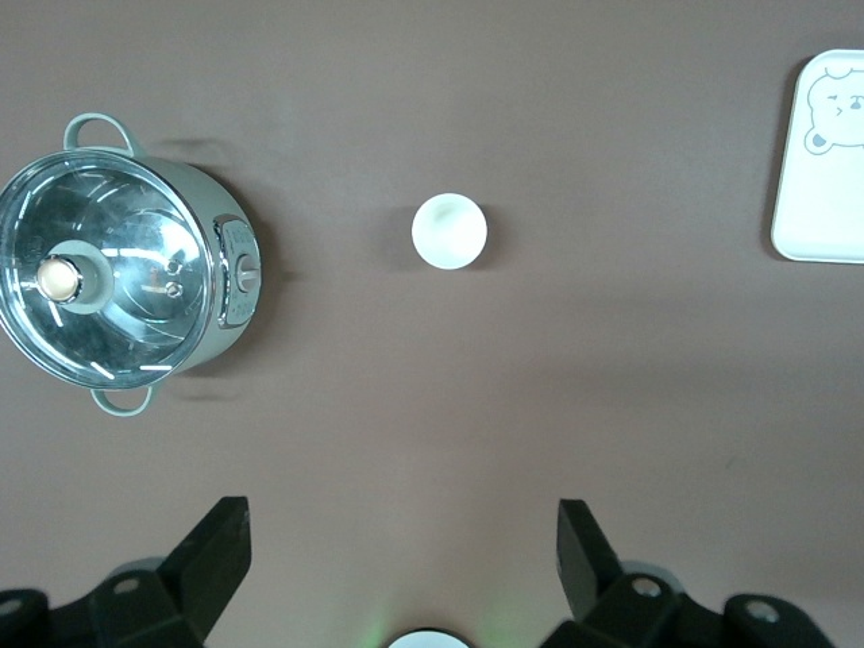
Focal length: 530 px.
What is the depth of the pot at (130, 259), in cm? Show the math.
Real size ≈ 26.8 cm
Edges: (28, 356), (208, 175)
Size in pixels = √((208 - 28)² + (356 - 175)²) = 255 px
Distance = focal length · real size / size in pixels = 530 · 26.8 / 255 = 55.7 cm
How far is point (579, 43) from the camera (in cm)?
57.3
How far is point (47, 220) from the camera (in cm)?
53.5
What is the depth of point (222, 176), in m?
0.63
